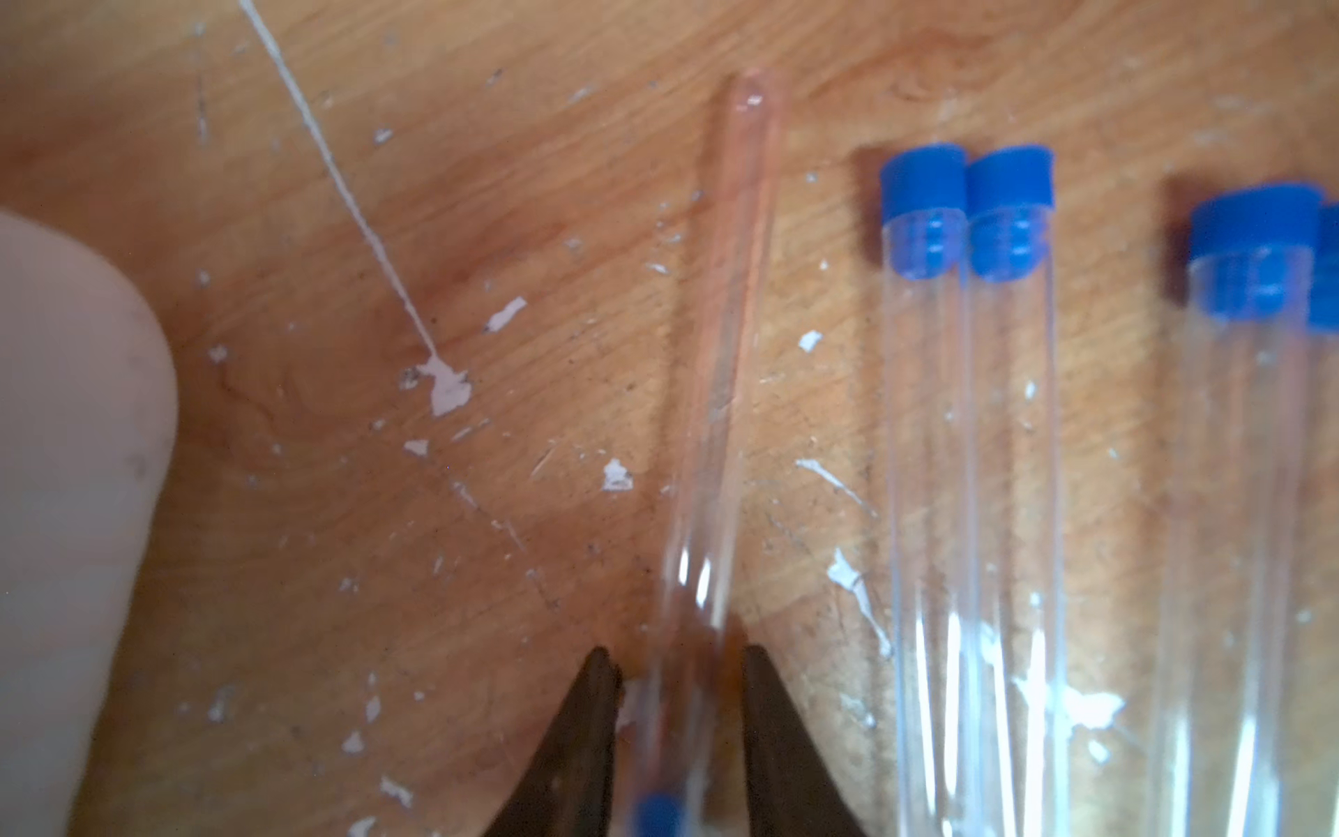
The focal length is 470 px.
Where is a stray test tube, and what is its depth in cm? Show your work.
Pixel: (1011, 193)
Opposite edges: (969, 491), (1059, 491)
Size in the image = 1059 − 969 = 90 px
Real size ≈ 1.8 cm
Depth = focal length × real size / size in the image = 470 × 1.8 / 90 = 9.4 cm
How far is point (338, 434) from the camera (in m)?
0.11
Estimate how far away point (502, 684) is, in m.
0.10
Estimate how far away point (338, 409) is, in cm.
10.7
